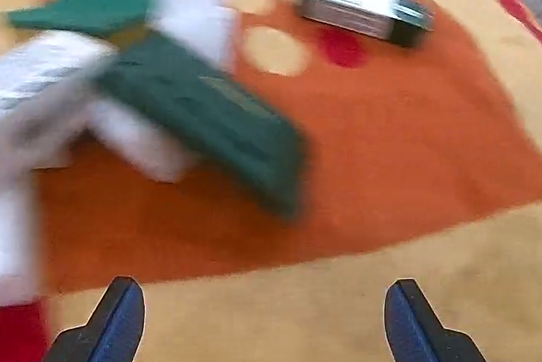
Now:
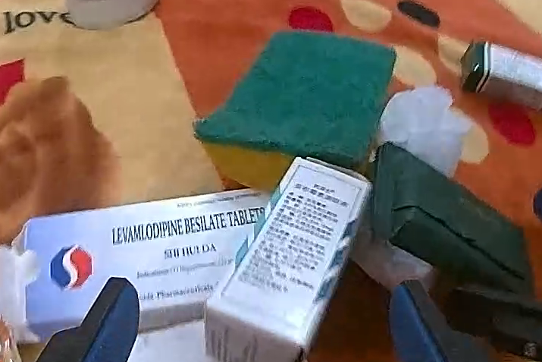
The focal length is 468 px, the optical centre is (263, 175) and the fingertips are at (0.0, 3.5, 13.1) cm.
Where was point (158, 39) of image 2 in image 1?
out of view
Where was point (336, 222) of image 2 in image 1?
[47, 64]
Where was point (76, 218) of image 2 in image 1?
out of view
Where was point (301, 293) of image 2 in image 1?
out of view
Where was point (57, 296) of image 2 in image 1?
out of view
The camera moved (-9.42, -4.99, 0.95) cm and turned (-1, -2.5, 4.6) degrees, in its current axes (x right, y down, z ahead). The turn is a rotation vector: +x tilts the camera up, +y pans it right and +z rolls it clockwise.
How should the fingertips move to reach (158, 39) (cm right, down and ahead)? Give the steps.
In image 1: out of view, so can't triangulate
Depth ~ 26.7 cm
Right of the camera ~ -6.3 cm
Down from the camera ~ -8.1 cm
Offset = (right, down, depth) - fingertips = (-6.3, -8.1, 26.7) - (0.0, 3.5, 13.1) = (-6.3, -11.6, 13.6) cm
Between the fingers? no
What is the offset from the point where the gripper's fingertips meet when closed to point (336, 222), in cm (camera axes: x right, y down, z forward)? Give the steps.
In image 1: (47, 64)
Lens distortion: too large to triangulate
Depth ~ 14.3 cm
Right of the camera = (x - centre x) * depth / focal length = (336 - 263) * 14.3 / 468 = 2.2 cm
Down from the camera = (y - centre y) * depth / focal length = (222 - 175) * 14.3 / 468 = 1.4 cm
Offset = (right, down, depth) - fingertips = (2.2, 1.4, 14.3) - (0.0, 3.5, 13.1) = (2.2, -2.1, 1.2) cm
Between the fingers? no
